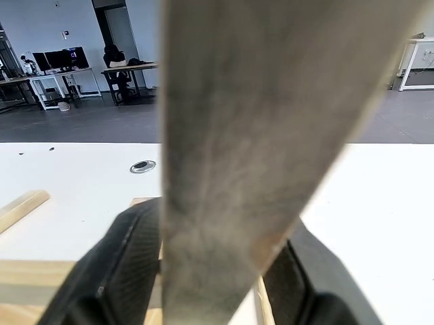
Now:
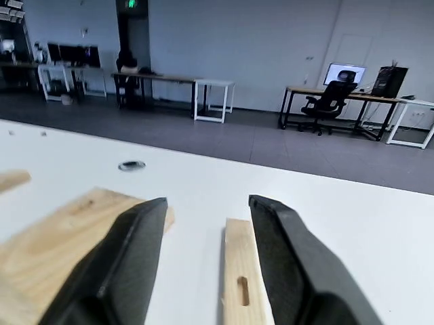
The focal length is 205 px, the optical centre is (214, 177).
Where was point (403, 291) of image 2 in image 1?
out of view
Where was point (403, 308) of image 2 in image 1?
out of view
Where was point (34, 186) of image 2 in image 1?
[55, 204]
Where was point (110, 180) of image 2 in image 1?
[126, 185]
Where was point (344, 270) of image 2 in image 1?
on the gripper
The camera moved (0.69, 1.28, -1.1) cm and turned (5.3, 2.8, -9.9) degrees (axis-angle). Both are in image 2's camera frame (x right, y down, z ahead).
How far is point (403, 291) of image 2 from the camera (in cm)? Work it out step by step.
Match in image 1: out of view, so can't triangulate
Depth ≈ 20.7 cm
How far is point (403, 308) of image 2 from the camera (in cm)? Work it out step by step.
Match in image 1: out of view, so can't triangulate
Depth ≈ 19.2 cm
